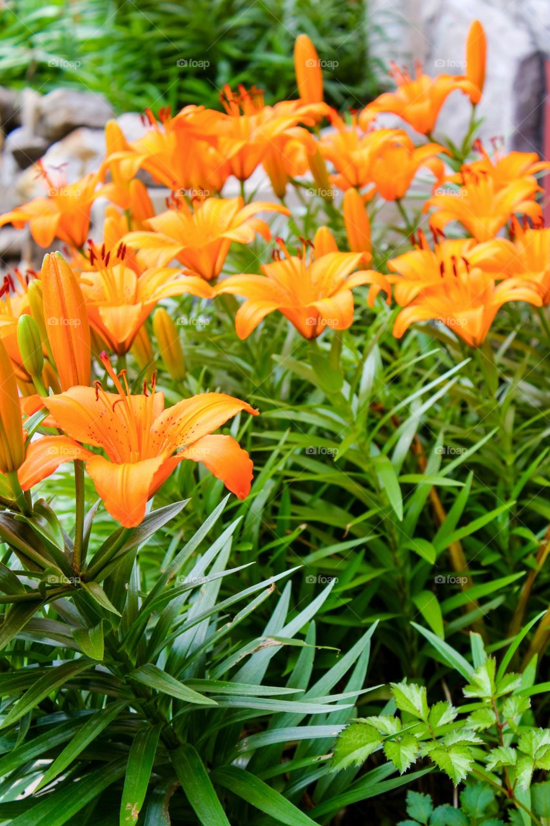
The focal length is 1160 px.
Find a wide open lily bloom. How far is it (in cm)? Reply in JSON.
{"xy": [149, 441], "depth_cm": 68.7}
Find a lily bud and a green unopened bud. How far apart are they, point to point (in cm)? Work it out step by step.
Lily bud: at (65, 321), depth ≈ 67.2 cm
Green unopened bud: at (169, 344), depth ≈ 94.6 cm
Offset in the image plane ≈ 3.5 cm
Depth offset = 94.6 − 67.2 = 27.4 cm
Straight-line distance = √(offset in the image plane² + depth offset²) = √(3.5² + 27.4²) = 27.6 cm
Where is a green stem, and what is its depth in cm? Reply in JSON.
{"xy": [78, 513], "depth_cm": 66.7}
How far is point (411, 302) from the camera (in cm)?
94.5
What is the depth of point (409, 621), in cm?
93.5
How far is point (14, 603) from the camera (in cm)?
64.9
